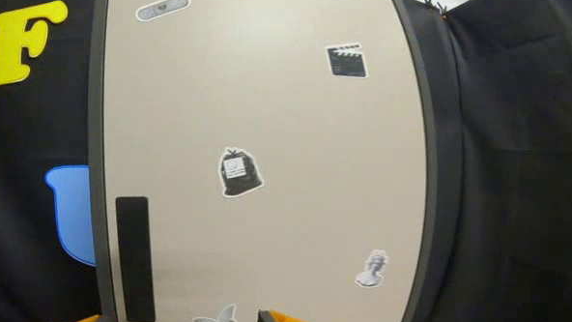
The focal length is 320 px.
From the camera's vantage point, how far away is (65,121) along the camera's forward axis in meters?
0.657

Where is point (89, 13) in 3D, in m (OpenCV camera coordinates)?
(-0.495, -0.493, 0.664)

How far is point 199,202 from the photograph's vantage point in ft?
0.932

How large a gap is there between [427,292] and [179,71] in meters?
1.210

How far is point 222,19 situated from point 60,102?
2.027 ft

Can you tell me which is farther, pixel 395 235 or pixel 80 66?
pixel 80 66

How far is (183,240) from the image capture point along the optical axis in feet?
0.916

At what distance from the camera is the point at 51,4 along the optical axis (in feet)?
2.052

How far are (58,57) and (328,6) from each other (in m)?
0.724

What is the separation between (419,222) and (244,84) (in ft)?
0.826

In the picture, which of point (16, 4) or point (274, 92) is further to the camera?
point (16, 4)

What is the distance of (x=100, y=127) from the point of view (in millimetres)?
266

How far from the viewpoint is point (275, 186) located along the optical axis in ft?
0.984

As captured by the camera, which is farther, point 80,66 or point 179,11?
point 80,66

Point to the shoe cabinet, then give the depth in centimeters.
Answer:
(264, 191), 29.7 centimeters

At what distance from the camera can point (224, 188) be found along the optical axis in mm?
289

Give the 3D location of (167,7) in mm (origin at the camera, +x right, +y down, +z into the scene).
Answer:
(-111, -193, 287)

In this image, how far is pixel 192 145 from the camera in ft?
0.934

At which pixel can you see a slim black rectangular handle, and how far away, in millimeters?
(135, 259), 268 millimeters
